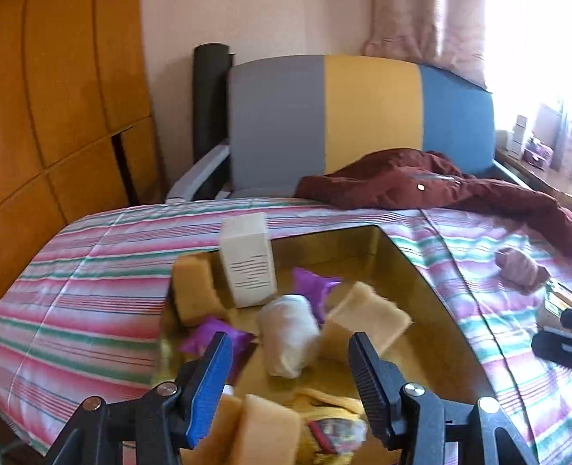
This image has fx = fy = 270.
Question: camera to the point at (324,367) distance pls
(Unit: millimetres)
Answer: 239

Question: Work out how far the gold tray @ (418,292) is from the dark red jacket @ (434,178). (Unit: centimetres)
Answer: 31.4

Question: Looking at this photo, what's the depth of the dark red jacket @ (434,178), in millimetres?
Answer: 474

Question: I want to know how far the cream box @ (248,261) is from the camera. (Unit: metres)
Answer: 0.276

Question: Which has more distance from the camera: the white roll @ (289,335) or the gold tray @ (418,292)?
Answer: gold tray

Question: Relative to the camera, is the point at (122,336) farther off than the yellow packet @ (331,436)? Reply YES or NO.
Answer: YES

